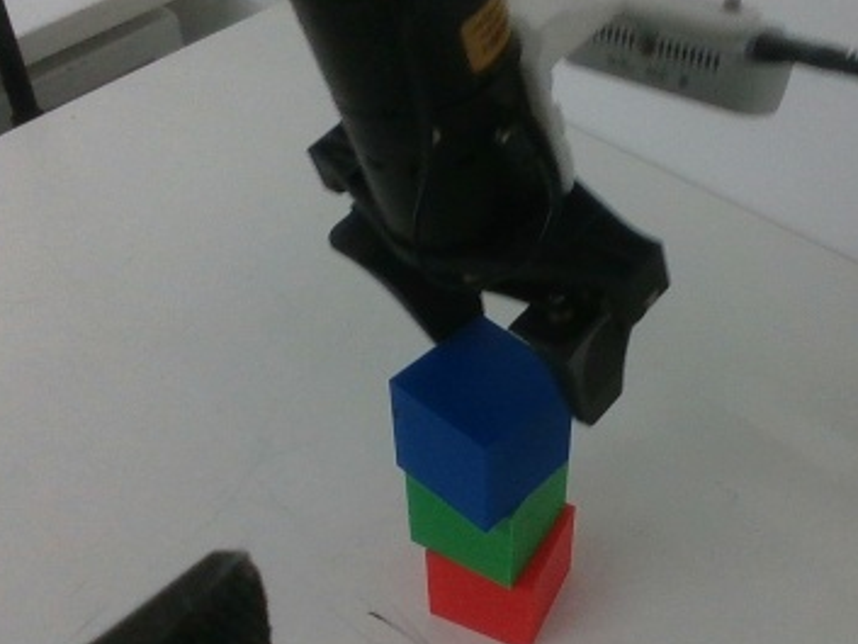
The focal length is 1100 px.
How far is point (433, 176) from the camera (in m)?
0.307
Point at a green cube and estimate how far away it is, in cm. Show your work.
Location: (492, 550)
Endpoints: (412, 535), (550, 526)
Size in the image = sqrt((550 - 412)^2 + (535 - 526)^2) = 138 px
True size ≈ 5.7 cm
Distance from the camera = focal length * true size / size in the image = 1100 * 5.7 / 138 = 45.4 cm
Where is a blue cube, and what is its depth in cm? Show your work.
Location: (482, 416)
Endpoints: (420, 357), (535, 486)
Size in the image = sqrt((535 - 420)^2 + (486 - 357)^2) = 173 px
True size ≈ 6.5 cm
Distance from the camera = focal length * true size / size in the image = 1100 * 6.5 / 173 = 41.3 cm
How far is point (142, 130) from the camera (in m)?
0.753
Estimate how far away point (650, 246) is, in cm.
33.9
